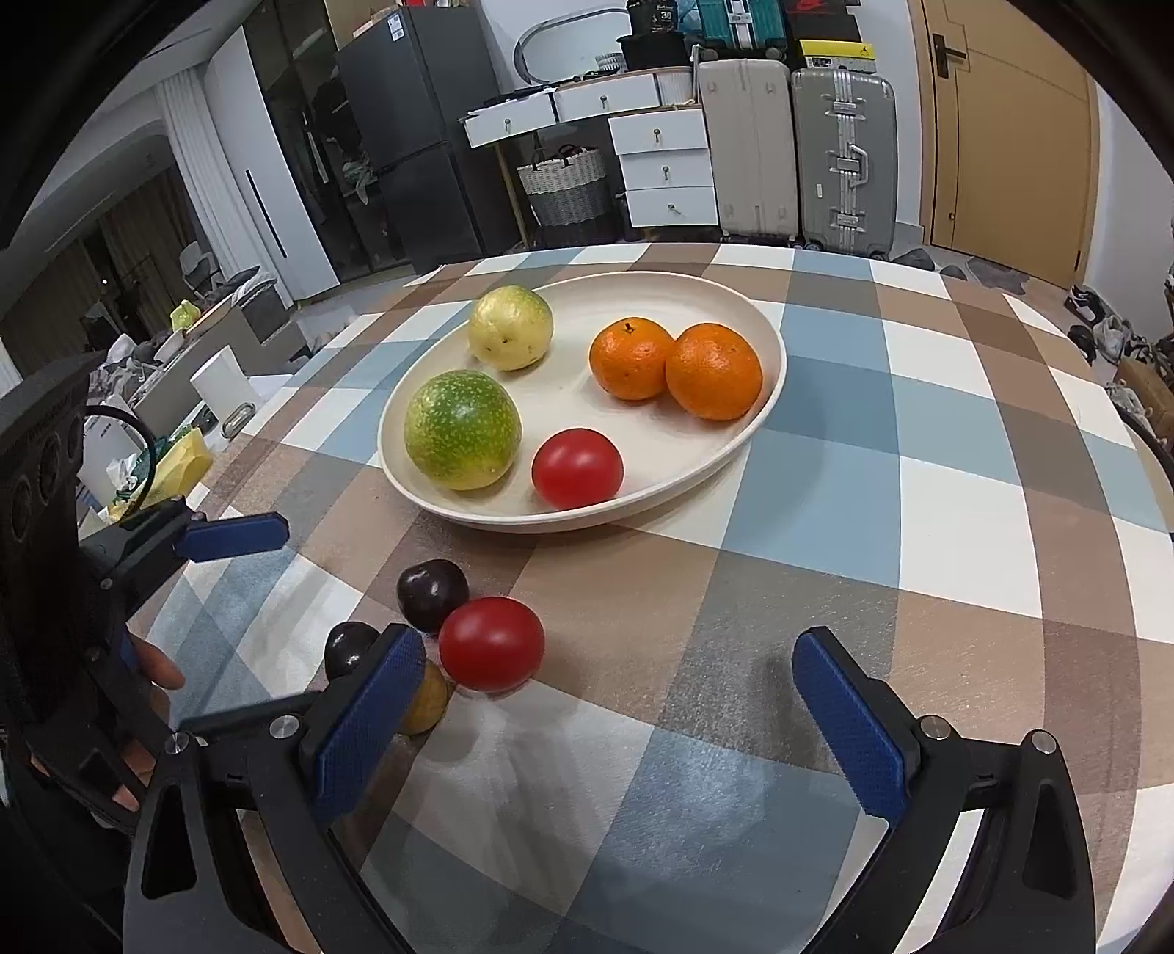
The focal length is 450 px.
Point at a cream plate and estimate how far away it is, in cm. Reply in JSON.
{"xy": [670, 452], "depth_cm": 18.2}
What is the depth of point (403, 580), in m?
0.142
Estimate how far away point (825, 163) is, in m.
1.173
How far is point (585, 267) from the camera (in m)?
0.359
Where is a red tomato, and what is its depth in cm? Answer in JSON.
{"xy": [577, 468], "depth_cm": 15.2}
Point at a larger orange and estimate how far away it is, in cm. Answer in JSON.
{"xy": [711, 372], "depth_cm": 16.4}
